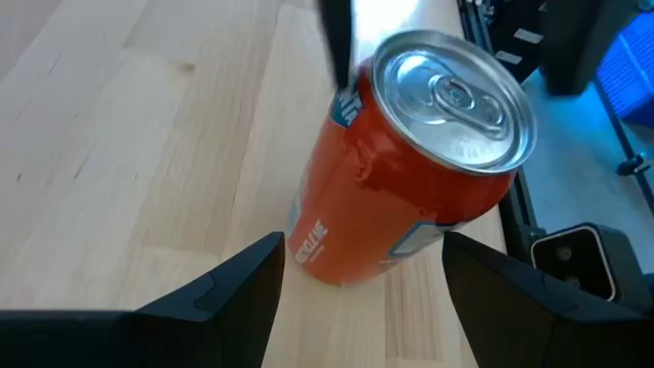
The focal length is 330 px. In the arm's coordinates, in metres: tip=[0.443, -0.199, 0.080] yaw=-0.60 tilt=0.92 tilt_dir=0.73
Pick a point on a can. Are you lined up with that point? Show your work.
Can: at (423, 147)
Going straight down, the gripper lands at: (303, 299)
Gap right in the image ≈ 0.003 m
Gap up in the image ≈ 0.013 m
Image right, in the arm's axes = (cos(yaw), sin(yaw)) = (cos(-0.60), sin(-0.60)) = (0.825, -0.565)
Image up, in the arm's axes = (-sin(yaw), cos(yaw)) = (0.565, 0.825)
Move = gap right × image right + gap up × image up = 0.003 × (0.825, -0.565) + 0.013 × (0.565, 0.825) = (0.010, 0.009) m
Goal = tip + move = (0.443, -0.199) + (0.010, 0.009) = (0.453, -0.190) m
Distance to move = √(0.010² + 0.009²) = 0.013 m
Lined up (within 0.02 m)? 0.013 < 0.02, so yes
